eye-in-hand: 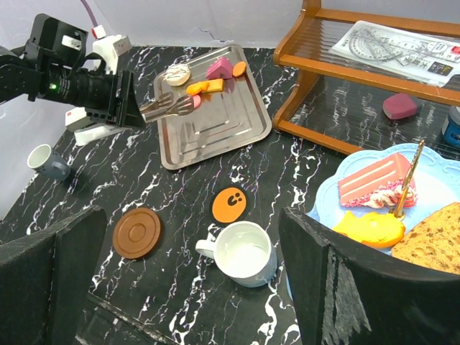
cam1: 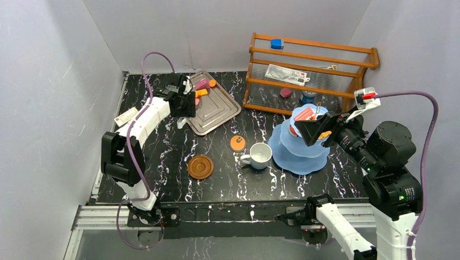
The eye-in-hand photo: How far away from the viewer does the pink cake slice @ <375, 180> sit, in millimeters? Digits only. 315
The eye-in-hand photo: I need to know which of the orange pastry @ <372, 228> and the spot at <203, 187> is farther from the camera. spot at <203, 187>
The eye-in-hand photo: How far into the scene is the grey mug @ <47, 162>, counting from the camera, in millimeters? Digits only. 706
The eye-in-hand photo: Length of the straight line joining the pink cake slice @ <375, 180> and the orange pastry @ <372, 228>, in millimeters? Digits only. 47
